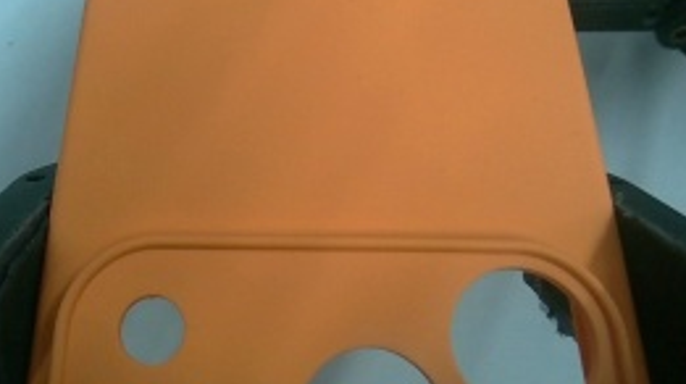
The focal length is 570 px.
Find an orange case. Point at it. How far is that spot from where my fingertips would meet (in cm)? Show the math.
Where the fingertips would meet: at (311, 193), depth ≈ 11.4 cm
Orange case: at (329, 156), depth ≈ 7.2 cm
Forward = object depth - fingertip depth = 7.2 - 11.4 = -4.2 cm
Right of the fingertips ≈ -0.1 cm
Down from the fingertips ≈ -0.7 cm
Total distance = √(forward² + right² + down²) = √((-4.2)² + (-0.1)² + (-0.7)²) = 4.3 cm
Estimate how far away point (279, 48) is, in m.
0.077
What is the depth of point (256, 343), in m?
0.064
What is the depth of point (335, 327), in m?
0.065
